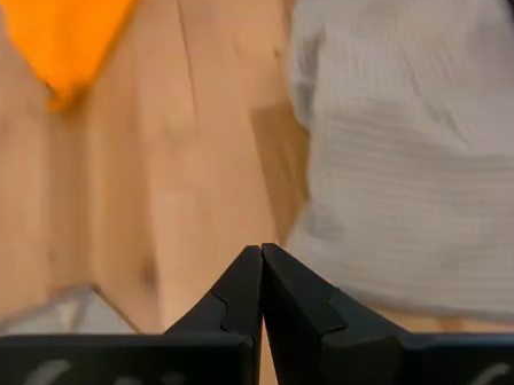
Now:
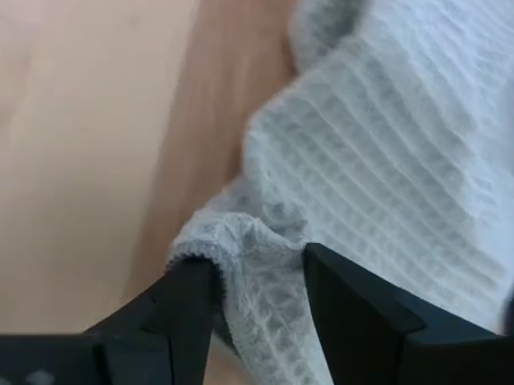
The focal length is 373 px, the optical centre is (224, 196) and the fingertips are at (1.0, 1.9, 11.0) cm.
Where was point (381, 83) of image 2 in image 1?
[346, 120]
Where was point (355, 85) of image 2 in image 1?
[335, 129]
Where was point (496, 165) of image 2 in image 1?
[495, 93]
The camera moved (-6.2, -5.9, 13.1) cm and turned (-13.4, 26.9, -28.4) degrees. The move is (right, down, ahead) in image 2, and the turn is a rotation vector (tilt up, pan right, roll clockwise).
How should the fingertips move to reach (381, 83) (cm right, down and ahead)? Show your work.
In image 1: (346, 120)
Lens distortion: small
Corrected for the turn = (346, 120) rotated by (13.4, -26.9, 28.4) degrees = (218, 59)
Shift in x = 218 - 381 = -163 px
Pixels from centre = 218 - 224 = -6 px
Depth = (focal length * move right - pixels from centre * move ahead) / shift = (373 * (-6.2) - (-6) * 13.1) / (-163) = (-2312.6 - (-78.6)) / (-163) = -2234 / (-163) = 13.7 cm
Right of the camera = (x - centre x) * depth / focal length = (381 - 224) * 13.7 / 373 = 5.8 cm
Down from the camera = (y - centre y) * depth / focal length = (83 - 196) * 13.7 / 373 = -4.2 cm
Offset = (right, down, depth) - fingertips = (5.8, -4.2, 13.7) - (1.0, 1.9, 11.0) = (4.8, -6.1, 2.7) cm
Between the fingers? no
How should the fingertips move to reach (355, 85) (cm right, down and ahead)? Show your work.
In image 1: (335, 129)
Lens distortion: small
Corrected for the turn = (335, 129) rotated by (13.4, -26.9, 28.4) degrees = (204, 61)
Shift in x = 204 - 355 = -151 px
Pixels from centre = 204 - 224 = -20 px
Depth = (focal length * move right - pixels from centre * move ahead) / shift = (373 * (-6.2) - (-20) * 13.1) / (-151) = (-2312.6 - (-262)) / (-151) = -2050.6 / (-151) = 13.6 cm
Right of the camera = (x - centre x) * depth / focal length = (355 - 224) * 13.6 / 373 = 4.8 cm
Down from the camera = (y - centre y) * depth / focal length = (85 - 196) * 13.6 / 373 = -4.0 cm
Offset = (right, down, depth) - fingertips = (4.8, -4.0, 13.6) - (1.0, 1.9, 11.0) = (3.8, -5.9, 2.6) cm
Between the fingers? no
